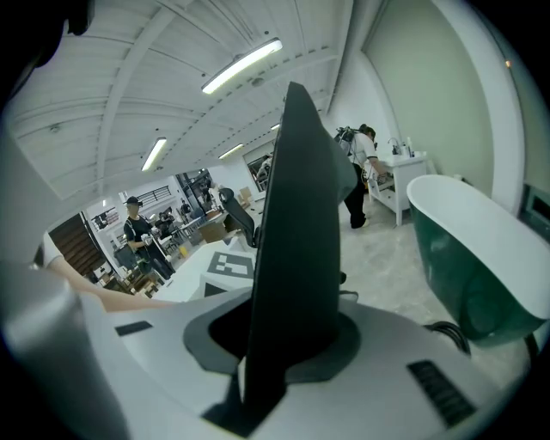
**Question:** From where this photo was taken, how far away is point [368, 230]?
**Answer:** about 58 in

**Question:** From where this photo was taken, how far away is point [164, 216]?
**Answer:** about 156 in

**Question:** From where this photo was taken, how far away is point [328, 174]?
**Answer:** about 3 in

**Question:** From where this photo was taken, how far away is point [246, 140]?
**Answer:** about 158 in

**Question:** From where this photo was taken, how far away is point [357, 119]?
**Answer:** about 85 in

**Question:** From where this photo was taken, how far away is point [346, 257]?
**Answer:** about 50 in

